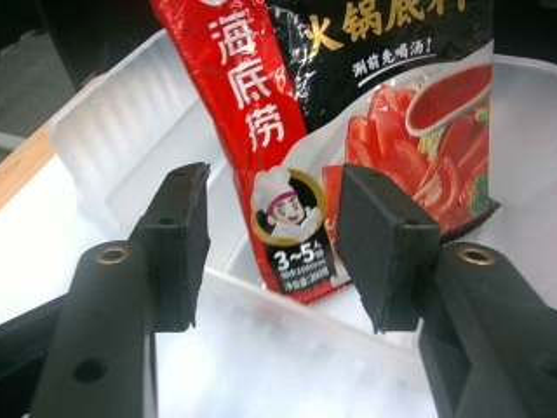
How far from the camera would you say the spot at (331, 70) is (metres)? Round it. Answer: 0.16
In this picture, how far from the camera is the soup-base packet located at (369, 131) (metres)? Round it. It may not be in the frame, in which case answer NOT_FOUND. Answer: 0.17
